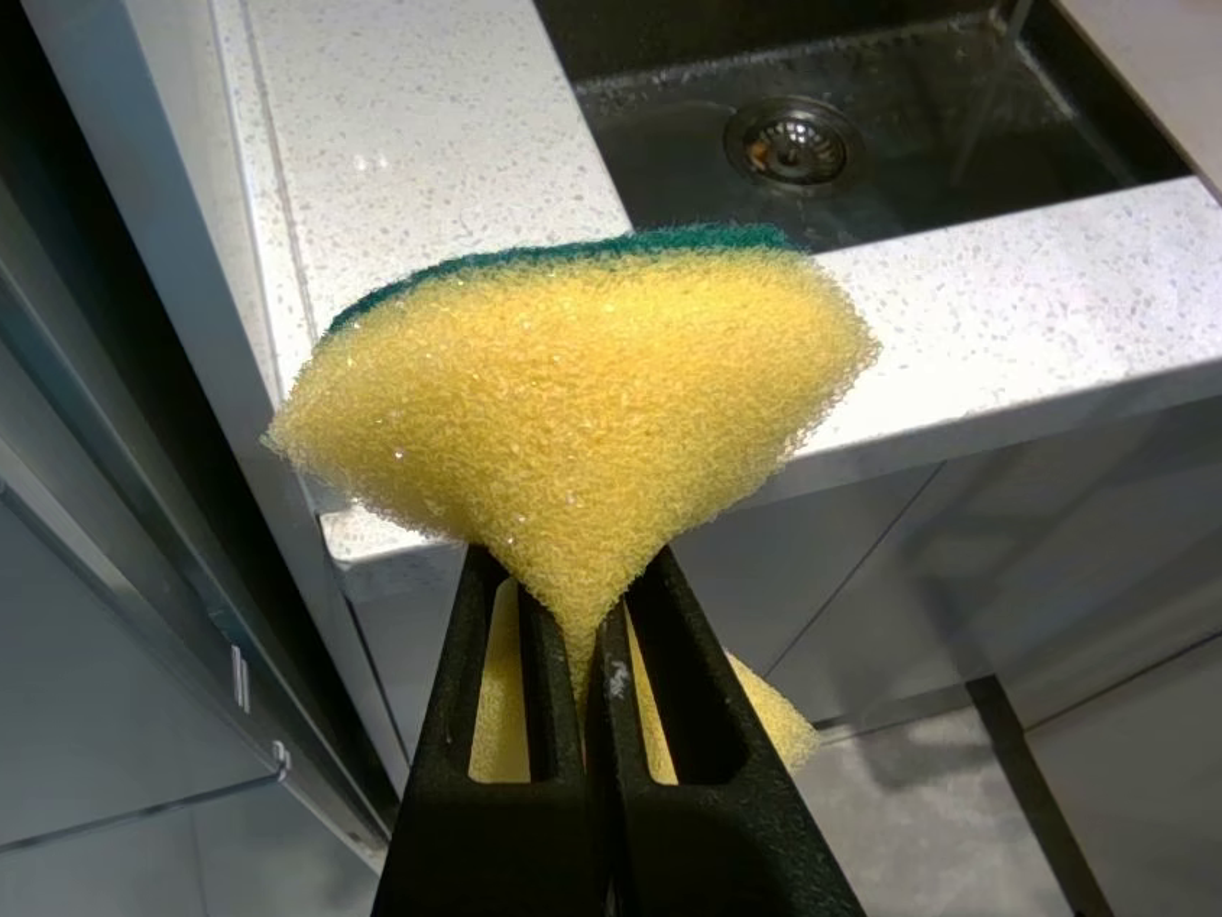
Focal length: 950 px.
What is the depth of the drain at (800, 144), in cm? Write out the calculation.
True size ≈ 10.8 cm
Edges: (728, 124), (862, 162)
Size in the image = sqrt((862 - 728)^2 + (162 - 124)^2) = 139 px
Depth = focal length * true size / size in the image = 950 * 10.8 / 139 = 73.8 cm
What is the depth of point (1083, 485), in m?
0.543
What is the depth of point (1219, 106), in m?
0.448
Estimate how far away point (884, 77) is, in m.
0.777
